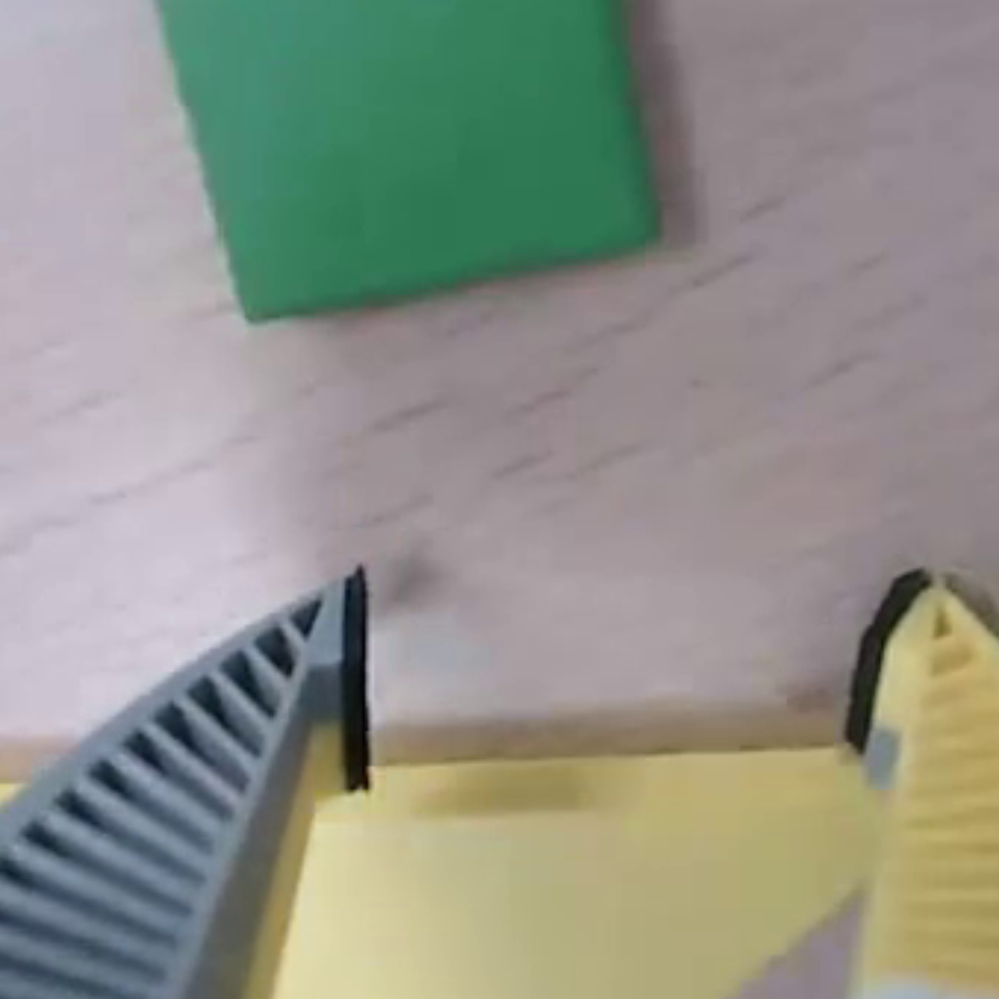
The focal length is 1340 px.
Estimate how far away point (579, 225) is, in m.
0.108
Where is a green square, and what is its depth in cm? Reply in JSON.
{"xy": [387, 1], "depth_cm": 10.4}
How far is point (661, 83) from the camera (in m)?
0.107
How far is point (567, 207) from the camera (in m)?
0.108
